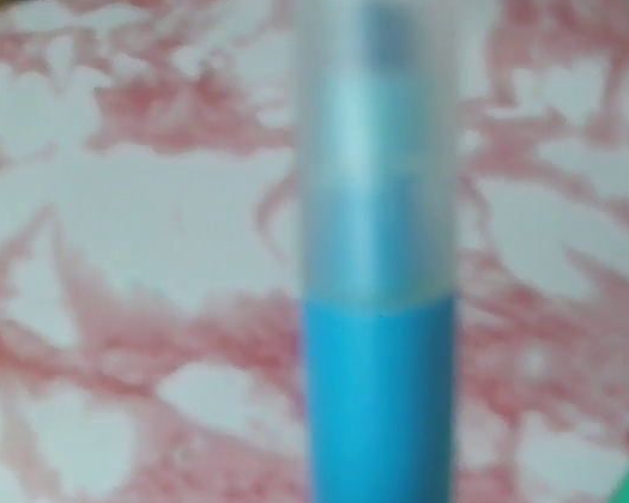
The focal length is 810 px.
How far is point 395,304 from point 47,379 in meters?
0.272

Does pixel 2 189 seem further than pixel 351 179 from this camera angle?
Yes

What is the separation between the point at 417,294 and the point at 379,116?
0.051 feet

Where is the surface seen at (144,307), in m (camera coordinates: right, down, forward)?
(-0.065, 0.021, 0.299)

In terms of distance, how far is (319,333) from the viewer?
0.072 metres

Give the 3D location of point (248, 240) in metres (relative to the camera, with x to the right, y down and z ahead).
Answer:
(-0.024, -0.004, 0.288)

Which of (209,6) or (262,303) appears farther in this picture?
(209,6)

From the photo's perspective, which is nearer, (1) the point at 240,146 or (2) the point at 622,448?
(2) the point at 622,448

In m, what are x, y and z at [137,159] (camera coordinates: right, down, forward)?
(-0.073, -0.037, 0.322)

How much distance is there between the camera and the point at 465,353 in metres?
0.245

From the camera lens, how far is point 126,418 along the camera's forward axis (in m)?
0.289

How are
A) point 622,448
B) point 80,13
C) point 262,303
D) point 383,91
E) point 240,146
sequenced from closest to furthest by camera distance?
point 383,91, point 622,448, point 262,303, point 240,146, point 80,13

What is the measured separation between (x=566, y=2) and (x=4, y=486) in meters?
0.290

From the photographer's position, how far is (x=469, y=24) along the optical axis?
278mm

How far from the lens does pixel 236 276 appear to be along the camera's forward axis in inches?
11.26

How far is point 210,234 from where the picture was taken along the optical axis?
0.972ft

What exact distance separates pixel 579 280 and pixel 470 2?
11.2cm

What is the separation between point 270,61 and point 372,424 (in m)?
0.256

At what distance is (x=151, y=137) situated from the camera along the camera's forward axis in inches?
12.68

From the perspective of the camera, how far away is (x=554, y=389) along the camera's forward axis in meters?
0.230

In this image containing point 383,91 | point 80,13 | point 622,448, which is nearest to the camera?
point 383,91

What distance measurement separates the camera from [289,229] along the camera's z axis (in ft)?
0.928

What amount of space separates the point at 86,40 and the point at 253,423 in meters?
0.202
